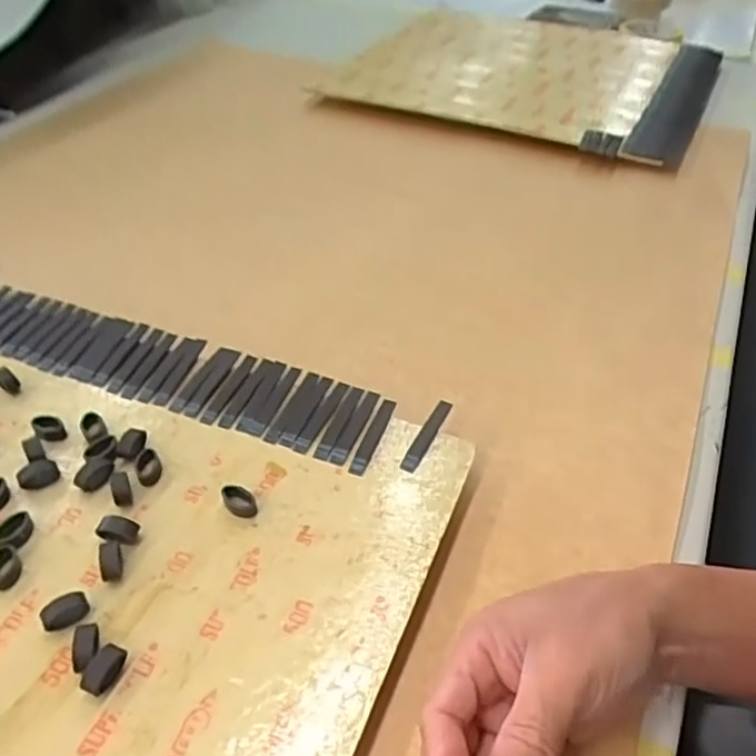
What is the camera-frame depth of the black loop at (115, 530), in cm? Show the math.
Opposite edges: (96, 527), (139, 536)
Actual size across the line of sight ≈ 2.3 cm
Apparent size = √((139 − 96)² + (536 − 527)²) = 44 px
Focal length ≈ 690 px
Distance from the camera = focal length × actual size ÷ apparent size = 690 × 2.3 ÷ 44 = 36.1 cm
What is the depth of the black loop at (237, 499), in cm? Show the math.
Opposite edges: (223, 501), (256, 501)
Actual size across the line of sight ≈ 1.9 cm
Apparent size = 256 − 223 = 33 px
Distance from the camera = focal length × actual size ÷ apparent size = 690 × 1.9 ÷ 33 = 39.7 cm
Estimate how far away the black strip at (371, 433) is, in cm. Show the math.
Opposite edges: (390, 400), (354, 474)
Actual size across the line of sight ≈ 5.1 cm
Apparent size = √((390 − 354)² + (474 − 400)²) = 82 px
Distance from the camera = focal length × actual size ÷ apparent size = 690 × 5.1 ÷ 82 = 42.9 cm
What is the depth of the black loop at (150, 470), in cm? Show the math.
Opposite edges: (149, 448), (149, 487)
Actual size across the line of sight ≈ 2.3 cm
Apparent size = 487 − 448 = 39 px
Distance from the camera = focal length × actual size ÷ apparent size = 690 × 2.3 ÷ 39 = 40.7 cm
